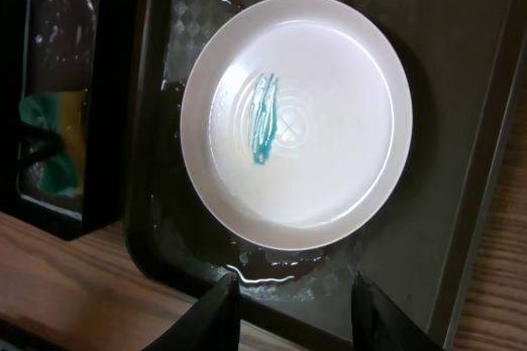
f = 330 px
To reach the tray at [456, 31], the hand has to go right.
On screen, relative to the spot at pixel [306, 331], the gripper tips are higher.
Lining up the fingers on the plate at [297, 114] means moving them 0 mm to the right and 3 mm up.
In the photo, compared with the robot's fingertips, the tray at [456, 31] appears higher.
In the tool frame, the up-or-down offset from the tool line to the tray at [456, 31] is 64 mm up.
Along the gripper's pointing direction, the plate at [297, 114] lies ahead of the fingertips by 177 mm.
